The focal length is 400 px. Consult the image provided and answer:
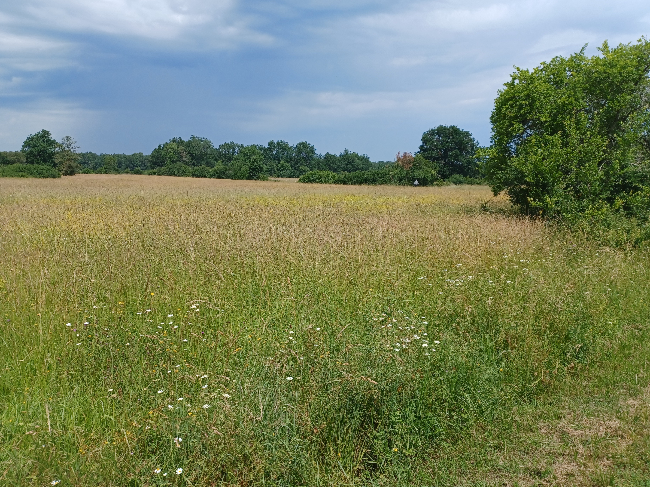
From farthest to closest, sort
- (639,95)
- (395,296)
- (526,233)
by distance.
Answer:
1. (639,95)
2. (526,233)
3. (395,296)

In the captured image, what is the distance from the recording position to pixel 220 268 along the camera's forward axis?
229 inches

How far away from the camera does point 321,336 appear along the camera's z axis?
3916mm

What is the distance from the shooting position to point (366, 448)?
9.80 feet

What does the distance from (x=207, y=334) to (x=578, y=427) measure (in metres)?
3.48

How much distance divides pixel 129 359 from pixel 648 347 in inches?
213

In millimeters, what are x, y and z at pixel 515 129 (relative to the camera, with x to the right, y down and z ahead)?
(5905, -3529, 12244)

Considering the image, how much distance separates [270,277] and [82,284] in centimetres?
235

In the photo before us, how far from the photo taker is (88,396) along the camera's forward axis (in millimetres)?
3038

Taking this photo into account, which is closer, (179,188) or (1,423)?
(1,423)

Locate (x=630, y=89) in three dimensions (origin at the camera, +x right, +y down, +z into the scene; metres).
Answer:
(7.90, -3.97, 10.18)

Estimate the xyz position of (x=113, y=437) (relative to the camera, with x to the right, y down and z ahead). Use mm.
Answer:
(-1410, 1295, 2650)

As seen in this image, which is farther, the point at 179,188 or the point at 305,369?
the point at 179,188

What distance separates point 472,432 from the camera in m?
3.09

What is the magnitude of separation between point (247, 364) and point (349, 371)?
35.4 inches

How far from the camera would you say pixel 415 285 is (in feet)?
18.8

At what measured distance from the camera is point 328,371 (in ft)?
11.0

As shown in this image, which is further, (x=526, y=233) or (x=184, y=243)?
(x=526, y=233)

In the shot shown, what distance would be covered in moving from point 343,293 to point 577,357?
273 centimetres

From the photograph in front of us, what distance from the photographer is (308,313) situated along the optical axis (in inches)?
180

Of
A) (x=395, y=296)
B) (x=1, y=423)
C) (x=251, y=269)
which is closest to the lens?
(x=1, y=423)

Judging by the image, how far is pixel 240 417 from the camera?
2673mm

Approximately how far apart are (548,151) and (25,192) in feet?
77.3
